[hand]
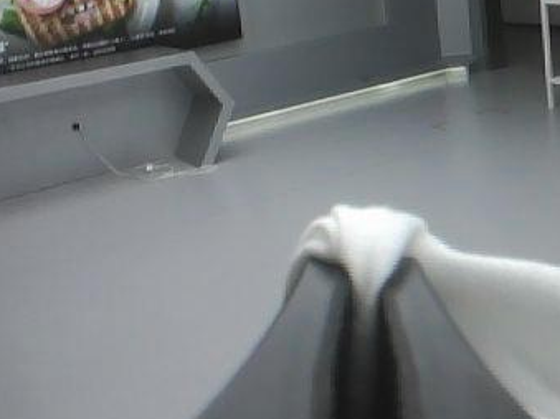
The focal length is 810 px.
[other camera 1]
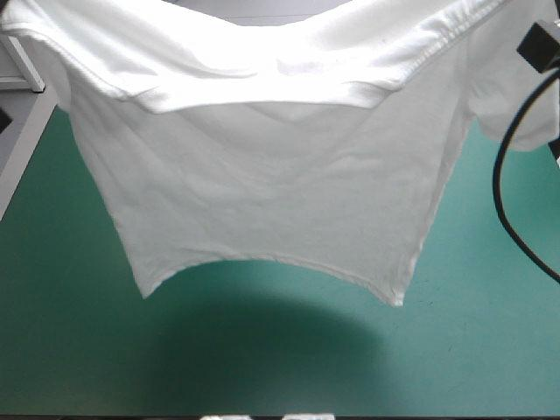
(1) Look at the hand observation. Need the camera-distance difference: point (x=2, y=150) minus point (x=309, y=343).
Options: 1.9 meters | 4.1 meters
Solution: 4.1 meters
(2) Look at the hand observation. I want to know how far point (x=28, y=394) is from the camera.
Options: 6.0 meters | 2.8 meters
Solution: 2.8 meters
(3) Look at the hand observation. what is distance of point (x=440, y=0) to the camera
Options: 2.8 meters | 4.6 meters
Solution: 4.6 meters
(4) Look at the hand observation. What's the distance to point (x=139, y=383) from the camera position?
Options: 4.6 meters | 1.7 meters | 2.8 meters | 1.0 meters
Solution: 2.8 meters
